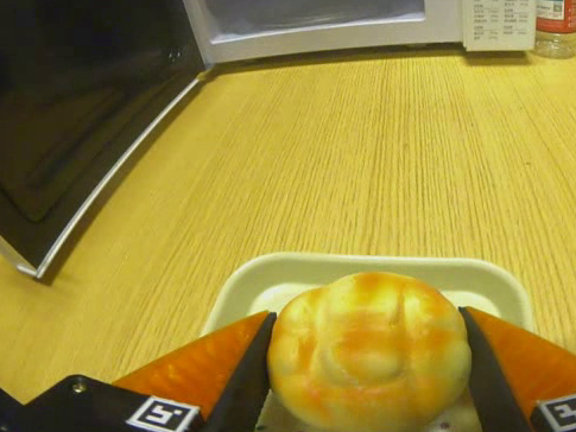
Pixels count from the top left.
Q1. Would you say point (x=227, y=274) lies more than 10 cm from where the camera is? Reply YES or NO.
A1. YES

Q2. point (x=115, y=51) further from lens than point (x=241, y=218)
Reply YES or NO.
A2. YES

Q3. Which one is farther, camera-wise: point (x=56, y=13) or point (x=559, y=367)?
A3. Point (x=56, y=13)

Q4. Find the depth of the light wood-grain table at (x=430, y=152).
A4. 24.8 cm

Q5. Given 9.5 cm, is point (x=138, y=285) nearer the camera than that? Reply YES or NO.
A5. NO

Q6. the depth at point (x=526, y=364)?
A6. 9.1 cm

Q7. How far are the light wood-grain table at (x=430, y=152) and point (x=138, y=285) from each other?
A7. 21.6 cm

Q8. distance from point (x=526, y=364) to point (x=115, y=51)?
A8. 38.5 cm

